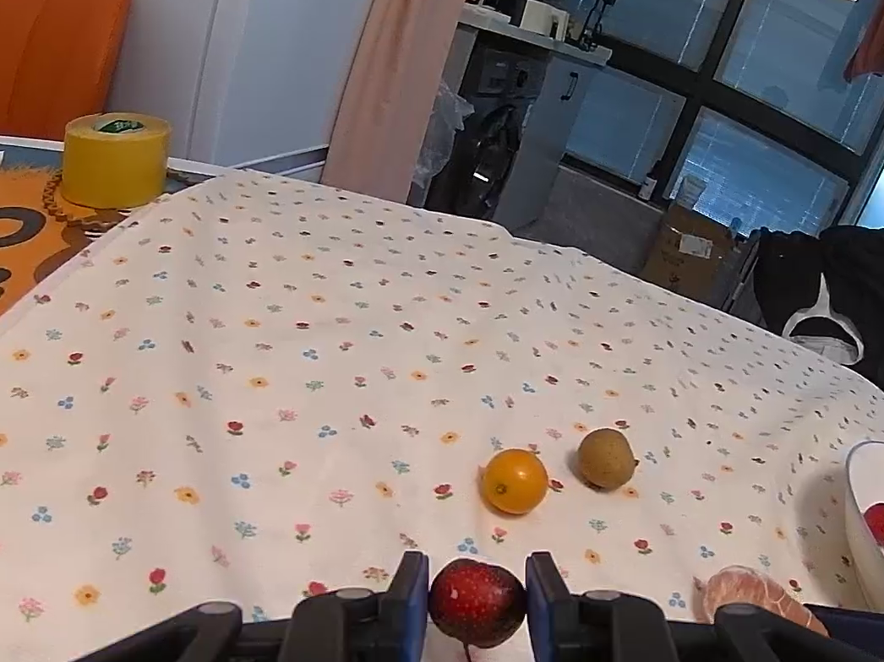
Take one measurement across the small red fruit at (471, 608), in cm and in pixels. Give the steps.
Real size ≈ 2.0 cm
Edge pixels: (448, 636), (505, 569)
Apparent size = √((505 - 448)² + (636 - 569)²) = 88 px
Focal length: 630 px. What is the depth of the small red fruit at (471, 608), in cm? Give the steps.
Distance = focal length · real size / apparent size = 630 · 2.0 / 88 = 14.3 cm
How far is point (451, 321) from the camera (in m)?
0.362
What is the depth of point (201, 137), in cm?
80.1
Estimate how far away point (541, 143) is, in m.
2.284
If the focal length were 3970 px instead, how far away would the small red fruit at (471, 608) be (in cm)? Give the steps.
Distance = focal length · real size / apparent size = 3970 · 2.0 / 88 = 90.2 cm
